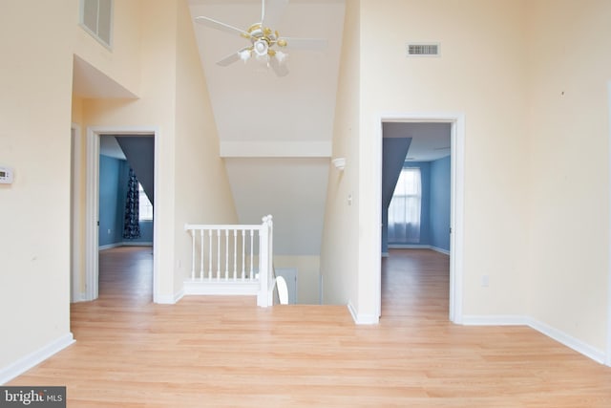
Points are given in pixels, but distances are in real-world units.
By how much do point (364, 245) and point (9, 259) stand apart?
2.86 meters

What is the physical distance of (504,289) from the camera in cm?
300

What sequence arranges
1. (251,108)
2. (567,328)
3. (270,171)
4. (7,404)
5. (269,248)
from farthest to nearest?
(270,171)
(251,108)
(269,248)
(567,328)
(7,404)

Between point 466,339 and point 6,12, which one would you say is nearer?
point 6,12

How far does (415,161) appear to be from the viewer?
9.24 m

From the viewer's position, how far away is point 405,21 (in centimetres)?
298

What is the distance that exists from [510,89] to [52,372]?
4758mm

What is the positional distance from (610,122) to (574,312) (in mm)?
1617

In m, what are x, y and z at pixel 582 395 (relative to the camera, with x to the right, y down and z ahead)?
(1.85, 1.28, 1.90)

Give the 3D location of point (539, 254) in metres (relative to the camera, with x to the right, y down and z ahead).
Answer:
(2.36, 0.51, 2.87)

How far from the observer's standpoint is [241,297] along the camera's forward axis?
3.73 meters

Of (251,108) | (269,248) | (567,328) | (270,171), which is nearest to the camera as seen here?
(567,328)

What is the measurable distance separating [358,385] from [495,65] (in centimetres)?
330

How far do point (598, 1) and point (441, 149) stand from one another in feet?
16.4

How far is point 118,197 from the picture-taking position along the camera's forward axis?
9000 millimetres

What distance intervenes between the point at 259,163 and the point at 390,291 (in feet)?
10.4

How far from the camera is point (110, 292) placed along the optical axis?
397 cm

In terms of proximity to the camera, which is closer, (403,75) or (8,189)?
(8,189)

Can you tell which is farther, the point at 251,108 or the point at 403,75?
the point at 251,108

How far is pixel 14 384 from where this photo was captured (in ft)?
6.37

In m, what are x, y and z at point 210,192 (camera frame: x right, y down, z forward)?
(-1.57, -0.19, 4.70)

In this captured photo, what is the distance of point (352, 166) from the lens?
10.8ft

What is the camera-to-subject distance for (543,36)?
2.83 metres
